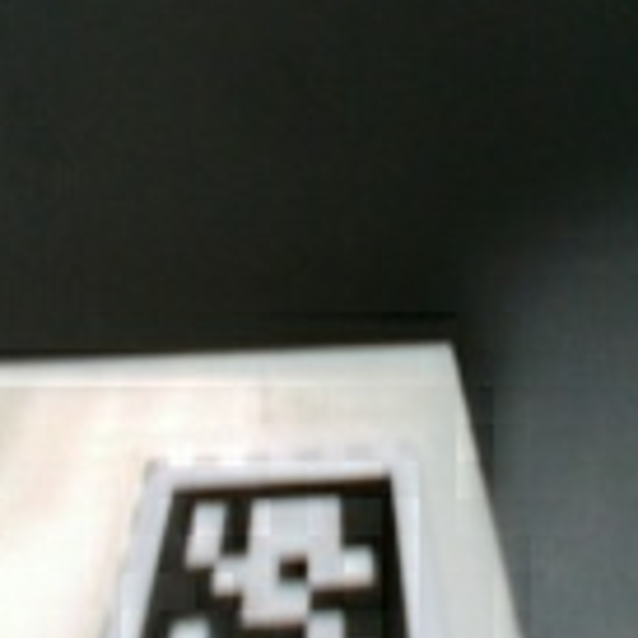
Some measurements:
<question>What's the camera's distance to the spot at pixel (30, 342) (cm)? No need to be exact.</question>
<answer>~10 cm</answer>
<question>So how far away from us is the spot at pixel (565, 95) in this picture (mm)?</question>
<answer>~88 mm</answer>
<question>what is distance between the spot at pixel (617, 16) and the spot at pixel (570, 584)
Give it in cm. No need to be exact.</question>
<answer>~4 cm</answer>
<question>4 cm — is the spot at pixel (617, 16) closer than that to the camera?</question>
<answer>No</answer>
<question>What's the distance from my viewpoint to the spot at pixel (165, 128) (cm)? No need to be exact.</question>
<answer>~9 cm</answer>
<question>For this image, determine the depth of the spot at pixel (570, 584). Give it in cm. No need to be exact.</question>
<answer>~10 cm</answer>
